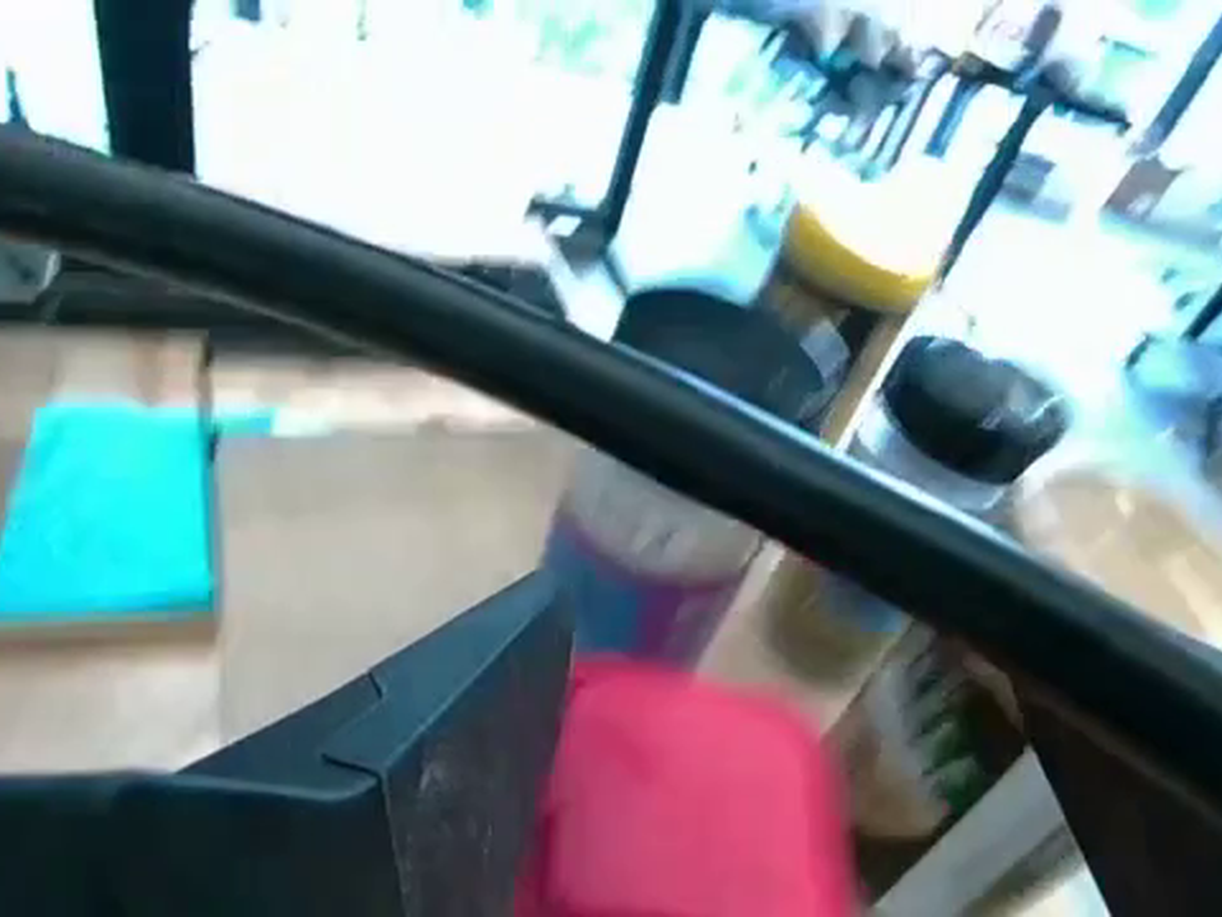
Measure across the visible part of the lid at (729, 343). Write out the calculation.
Actual span ≈ 4.4 cm
Edge pixels: (630, 298), (831, 390)
Apparent span = √((831 - 630)² + (390 - 298)²) = 221 px
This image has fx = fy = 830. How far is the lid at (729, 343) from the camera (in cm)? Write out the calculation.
Depth = focal length · actual span / apparent span = 830 · 4.4 / 221 = 16.5 cm
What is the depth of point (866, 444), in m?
0.206
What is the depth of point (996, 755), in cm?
14.9
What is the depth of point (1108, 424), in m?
2.620
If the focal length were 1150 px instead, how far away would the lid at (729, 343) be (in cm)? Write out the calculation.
Depth = focal length · actual span / apparent span = 1150 · 4.4 / 221 = 22.9 cm
